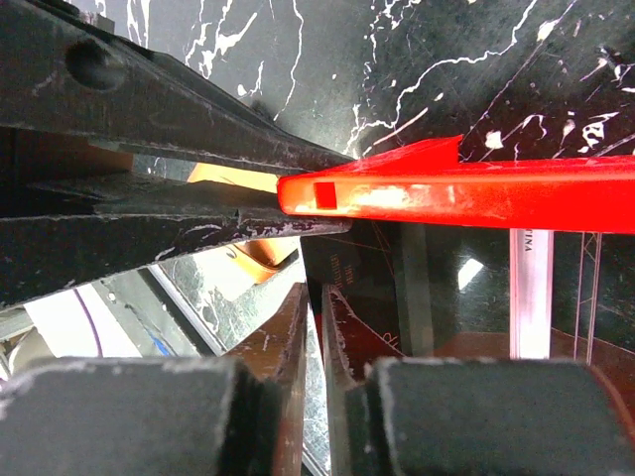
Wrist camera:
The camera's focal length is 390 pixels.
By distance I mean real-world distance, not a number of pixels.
**Question:** Find the distance between the point at 443,434 and the point at 214,66.
**Answer:** 23.1 centimetres

**Question:** Work out whether the point at 227,267 or the point at 557,34 is the more distant one.
**Answer:** the point at 227,267

**Question:** distance from camera to the point at 575,116?
**Answer:** 12.2 centimetres

**Question:** Depth to the point at 214,66, please.
**Answer:** 21.9 centimetres

**Question:** Please tell me whether the point at 608,155 or the point at 349,192 is farther from the camera.
**Answer:** the point at 608,155

**Question:** Give me the range from the camera to the point at 443,434.
**Answer:** 3.1 centimetres

**Question:** how far is it the point at 557,34 to the point at 349,192
**Answer:** 8.9 centimetres

